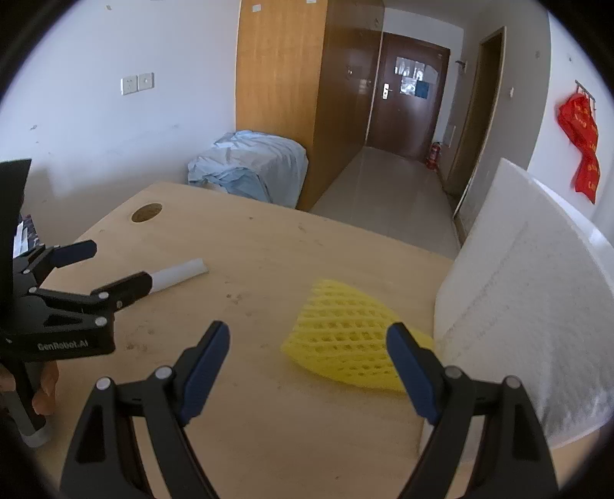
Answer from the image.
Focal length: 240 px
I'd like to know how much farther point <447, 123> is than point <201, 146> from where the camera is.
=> Along the optical axis, point <447, 123> is offset behind point <201, 146> by 54.9 inches.
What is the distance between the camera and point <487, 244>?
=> Point <487, 244> lies at roughly 5.2 inches from the camera.
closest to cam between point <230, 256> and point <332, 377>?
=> Between point <230, 256> and point <332, 377>, the lens is nearest to point <332, 377>.
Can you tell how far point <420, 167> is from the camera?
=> Looking through the camera, point <420, 167> is about 115.4 inches away.
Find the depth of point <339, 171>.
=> Point <339, 171> lies at roughly 88.1 inches from the camera.
